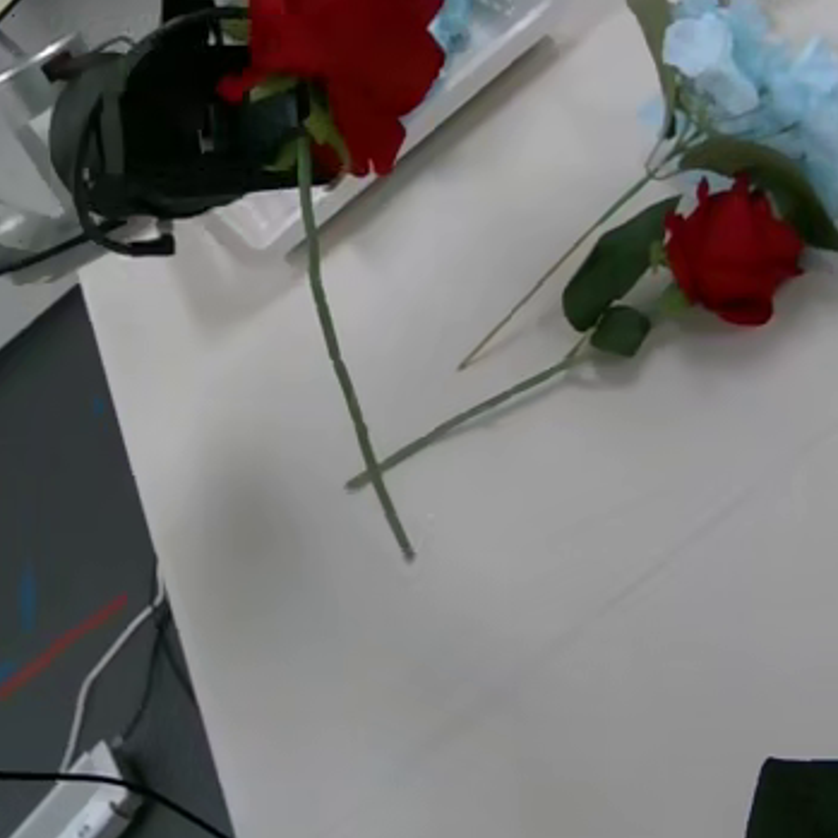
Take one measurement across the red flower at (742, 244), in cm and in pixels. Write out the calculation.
True size: about 6.3 cm
Edges: (688, 299), (775, 212)
Apparent size = sqrt((775 - 688)^2 + (299 - 212)^2) = 123 px
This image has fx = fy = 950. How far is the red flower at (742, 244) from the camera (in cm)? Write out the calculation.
Depth = focal length * true size / apparent size = 950 * 6.3 / 123 = 48.7 cm
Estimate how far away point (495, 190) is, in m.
0.74
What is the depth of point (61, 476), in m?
2.25
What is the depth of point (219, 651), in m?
0.61
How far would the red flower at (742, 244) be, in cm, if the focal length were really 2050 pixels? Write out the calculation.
Depth = focal length * true size / apparent size = 2050 * 6.3 / 123 = 105.0 cm
